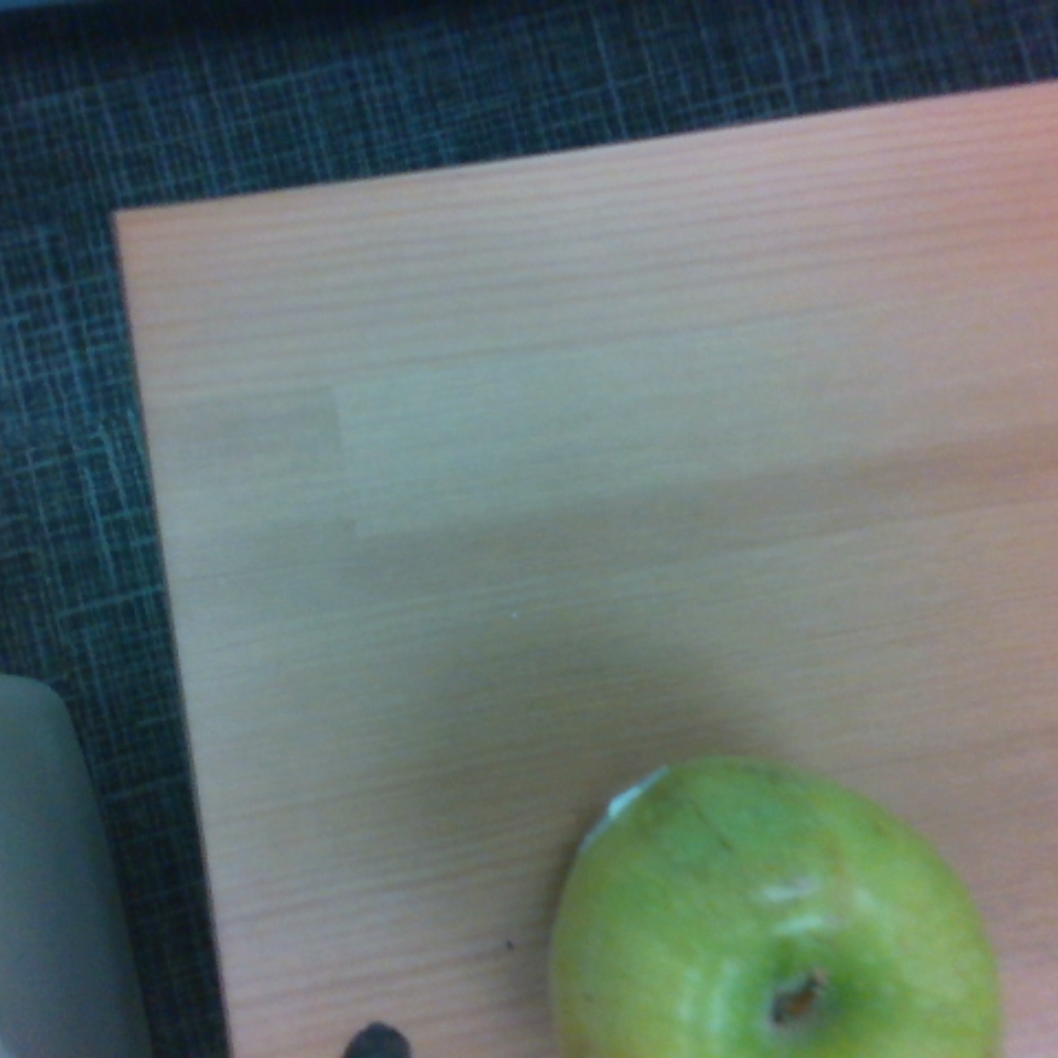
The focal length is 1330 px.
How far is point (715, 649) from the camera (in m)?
0.250
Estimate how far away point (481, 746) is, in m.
0.245
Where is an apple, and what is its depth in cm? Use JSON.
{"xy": [750, 913], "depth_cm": 18.7}
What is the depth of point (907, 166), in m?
0.260
